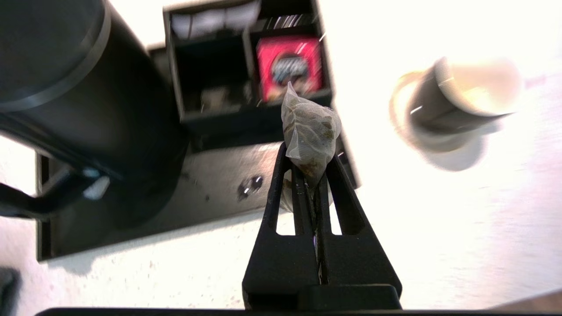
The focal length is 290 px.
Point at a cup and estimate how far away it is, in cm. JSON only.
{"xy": [467, 95], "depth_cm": 29.4}
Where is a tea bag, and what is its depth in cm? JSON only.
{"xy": [311, 121], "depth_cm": 11.4}
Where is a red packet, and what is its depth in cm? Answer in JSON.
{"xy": [290, 60], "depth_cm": 32.8}
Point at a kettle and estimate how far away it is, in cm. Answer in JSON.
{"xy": [88, 111], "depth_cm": 21.5}
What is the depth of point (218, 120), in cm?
31.5
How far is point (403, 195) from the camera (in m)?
0.352
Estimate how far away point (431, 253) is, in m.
0.334
